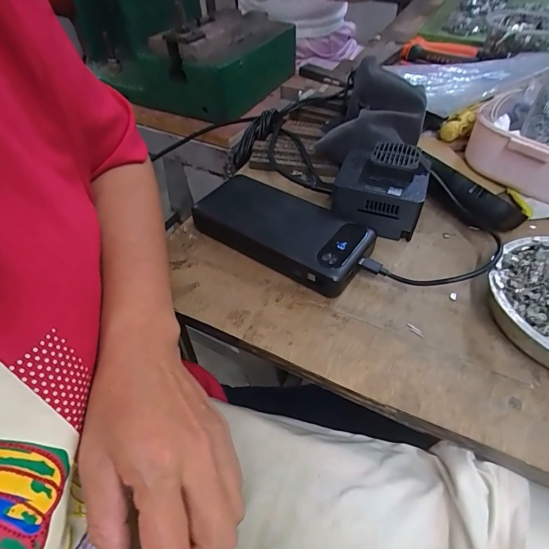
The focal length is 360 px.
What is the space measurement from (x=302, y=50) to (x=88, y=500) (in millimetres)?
1115

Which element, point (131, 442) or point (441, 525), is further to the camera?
point (441, 525)

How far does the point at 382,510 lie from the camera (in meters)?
0.214

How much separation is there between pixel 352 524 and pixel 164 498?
113mm

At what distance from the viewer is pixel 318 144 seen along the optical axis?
15.40 inches

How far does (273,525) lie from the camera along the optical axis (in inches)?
8.29

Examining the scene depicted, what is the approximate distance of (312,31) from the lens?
0.851 metres

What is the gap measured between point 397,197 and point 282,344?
6.03 inches

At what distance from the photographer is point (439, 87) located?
1.573ft

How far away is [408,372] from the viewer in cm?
24.4

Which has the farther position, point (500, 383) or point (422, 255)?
point (422, 255)

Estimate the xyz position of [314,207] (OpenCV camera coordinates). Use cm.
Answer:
(3.7, -6.1, 33.0)

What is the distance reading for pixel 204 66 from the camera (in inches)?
20.32

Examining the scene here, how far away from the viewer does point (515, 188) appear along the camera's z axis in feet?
1.187

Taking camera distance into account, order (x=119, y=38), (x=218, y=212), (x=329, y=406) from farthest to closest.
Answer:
(x=119, y=38), (x=218, y=212), (x=329, y=406)

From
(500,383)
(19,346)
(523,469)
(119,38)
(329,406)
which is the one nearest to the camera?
(19,346)

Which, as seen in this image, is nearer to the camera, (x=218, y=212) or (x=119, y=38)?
(x=218, y=212)

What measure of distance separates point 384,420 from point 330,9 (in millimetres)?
783

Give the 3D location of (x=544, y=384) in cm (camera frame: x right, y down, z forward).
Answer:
(17.6, 7.1, 23.7)

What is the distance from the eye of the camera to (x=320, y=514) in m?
0.213

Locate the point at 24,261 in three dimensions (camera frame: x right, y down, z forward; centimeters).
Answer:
(-11.3, -0.6, 16.5)

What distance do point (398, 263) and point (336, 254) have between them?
62mm

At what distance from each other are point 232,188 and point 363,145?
0.133 metres
